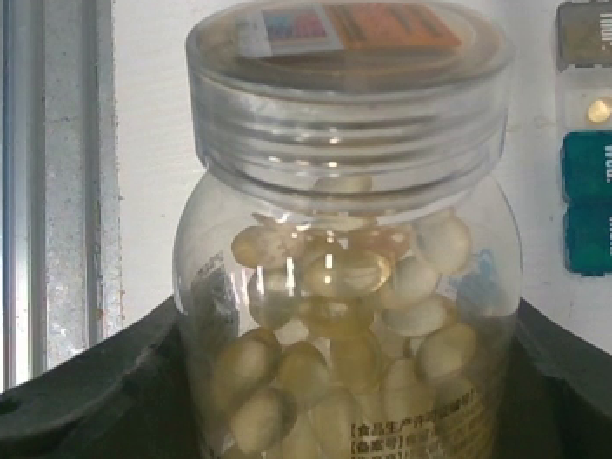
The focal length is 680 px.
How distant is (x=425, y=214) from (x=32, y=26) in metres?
0.338

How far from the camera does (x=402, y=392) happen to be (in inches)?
3.32

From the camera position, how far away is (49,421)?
71 mm

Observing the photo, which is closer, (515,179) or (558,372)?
(558,372)

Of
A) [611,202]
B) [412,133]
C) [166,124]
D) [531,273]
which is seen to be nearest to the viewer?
[412,133]

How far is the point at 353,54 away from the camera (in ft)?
0.242

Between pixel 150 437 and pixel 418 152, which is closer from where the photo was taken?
pixel 418 152

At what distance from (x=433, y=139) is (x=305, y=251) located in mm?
19

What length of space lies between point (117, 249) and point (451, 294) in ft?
0.889

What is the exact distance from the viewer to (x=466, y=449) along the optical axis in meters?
0.096

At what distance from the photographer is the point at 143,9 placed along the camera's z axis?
341 mm

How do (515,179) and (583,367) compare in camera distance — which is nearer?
(583,367)

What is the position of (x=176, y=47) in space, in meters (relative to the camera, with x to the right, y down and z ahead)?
(-0.063, -0.089, 0.335)

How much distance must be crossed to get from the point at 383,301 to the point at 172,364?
3.8 cm

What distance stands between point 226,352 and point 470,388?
0.107ft

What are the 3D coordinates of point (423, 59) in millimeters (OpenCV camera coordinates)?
(13, -18, 72)

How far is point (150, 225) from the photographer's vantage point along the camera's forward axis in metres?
0.326

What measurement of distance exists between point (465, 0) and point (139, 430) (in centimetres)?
27.0

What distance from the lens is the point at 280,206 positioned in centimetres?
7.6

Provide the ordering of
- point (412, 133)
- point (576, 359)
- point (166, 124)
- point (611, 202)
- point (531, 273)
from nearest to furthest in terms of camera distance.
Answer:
point (412, 133), point (576, 359), point (611, 202), point (531, 273), point (166, 124)

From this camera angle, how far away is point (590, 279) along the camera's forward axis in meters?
0.278

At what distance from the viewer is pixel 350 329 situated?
0.080m

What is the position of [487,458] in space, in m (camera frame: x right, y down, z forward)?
(0.029, 0.036, 0.107)
